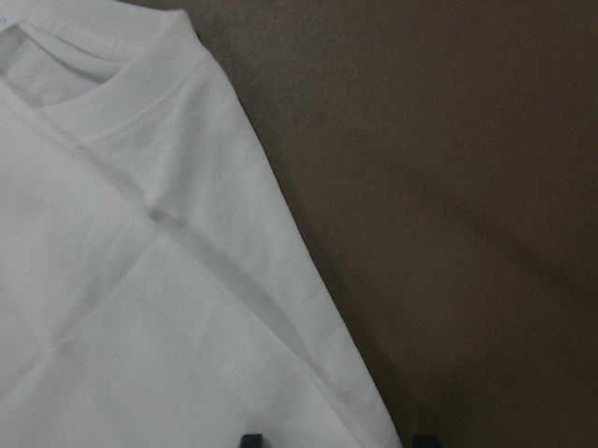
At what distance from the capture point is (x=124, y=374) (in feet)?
0.54

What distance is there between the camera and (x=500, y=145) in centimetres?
16.0

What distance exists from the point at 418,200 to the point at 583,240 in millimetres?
58

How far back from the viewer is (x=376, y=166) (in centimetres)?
16.6

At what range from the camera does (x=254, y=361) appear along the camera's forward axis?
15.7 cm

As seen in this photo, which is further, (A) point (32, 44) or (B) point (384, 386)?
(A) point (32, 44)

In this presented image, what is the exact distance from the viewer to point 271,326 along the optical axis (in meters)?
0.16

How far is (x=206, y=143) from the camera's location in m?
0.17

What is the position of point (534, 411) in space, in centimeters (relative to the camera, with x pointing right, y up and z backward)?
(7.9, -6.3, -14.4)

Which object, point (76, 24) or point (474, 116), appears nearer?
point (474, 116)

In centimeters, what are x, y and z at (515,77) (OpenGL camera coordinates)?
(8.2, 5.5, -16.4)

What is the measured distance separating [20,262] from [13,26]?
0.361ft

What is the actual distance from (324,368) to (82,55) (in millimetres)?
167

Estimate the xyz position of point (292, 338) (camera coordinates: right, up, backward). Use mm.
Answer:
(-3, -42, -157)

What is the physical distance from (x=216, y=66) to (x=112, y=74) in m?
0.05

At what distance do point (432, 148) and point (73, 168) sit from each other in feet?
0.48

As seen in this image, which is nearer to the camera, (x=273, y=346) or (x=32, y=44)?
(x=273, y=346)

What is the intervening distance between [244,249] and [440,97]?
96 millimetres

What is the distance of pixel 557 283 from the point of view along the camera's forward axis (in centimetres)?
15.0

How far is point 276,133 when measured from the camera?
0.572 feet

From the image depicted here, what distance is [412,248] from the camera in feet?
0.52
